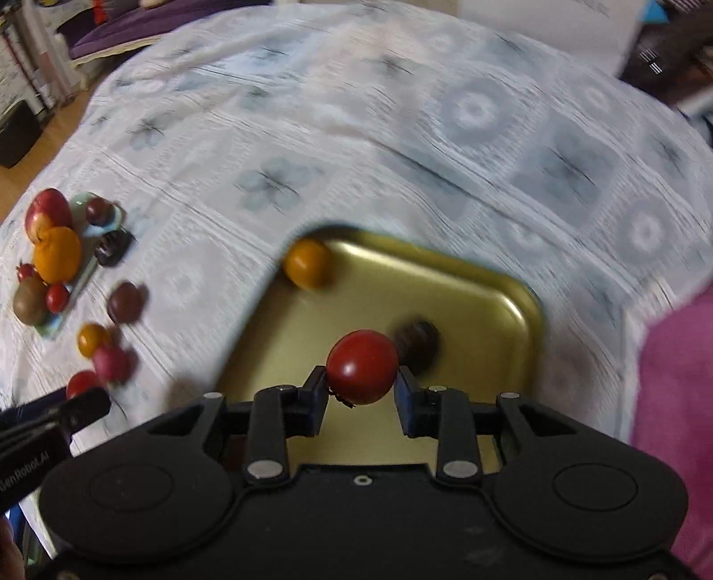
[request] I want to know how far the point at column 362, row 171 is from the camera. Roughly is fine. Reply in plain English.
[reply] The point at column 362, row 171 sits about 13 in away.
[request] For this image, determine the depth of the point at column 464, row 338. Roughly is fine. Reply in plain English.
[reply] It's roughly 10 in from the lens.
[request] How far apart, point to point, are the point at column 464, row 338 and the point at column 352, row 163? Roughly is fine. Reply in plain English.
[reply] Around 8 in.
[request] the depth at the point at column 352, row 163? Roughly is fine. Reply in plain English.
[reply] That's 13 in.
